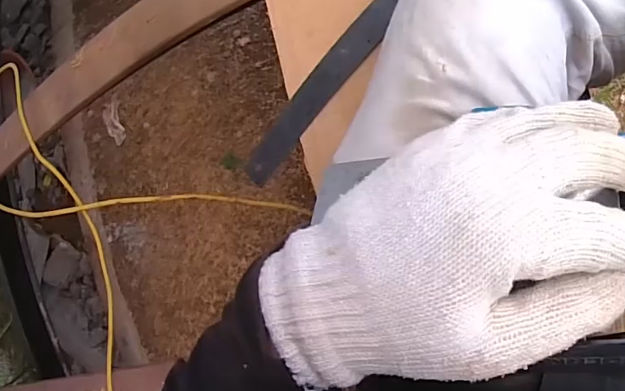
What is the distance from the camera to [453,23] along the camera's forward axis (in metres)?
0.294

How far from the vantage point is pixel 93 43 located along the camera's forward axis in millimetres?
703

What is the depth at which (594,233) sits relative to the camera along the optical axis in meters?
0.159

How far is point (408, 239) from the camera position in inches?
6.84

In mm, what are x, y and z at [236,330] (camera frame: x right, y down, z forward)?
(-35, 56, 212)

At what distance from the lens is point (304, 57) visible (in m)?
0.531

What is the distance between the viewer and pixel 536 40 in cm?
30.4

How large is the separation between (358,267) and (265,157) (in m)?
0.387

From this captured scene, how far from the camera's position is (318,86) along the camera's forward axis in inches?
20.59

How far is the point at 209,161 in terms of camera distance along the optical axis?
1819 millimetres

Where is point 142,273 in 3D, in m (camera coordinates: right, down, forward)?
(-0.753, 0.293, 2.054)

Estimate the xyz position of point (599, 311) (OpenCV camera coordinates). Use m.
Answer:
(0.107, 0.043, 0.162)

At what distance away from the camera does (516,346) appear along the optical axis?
0.541 feet
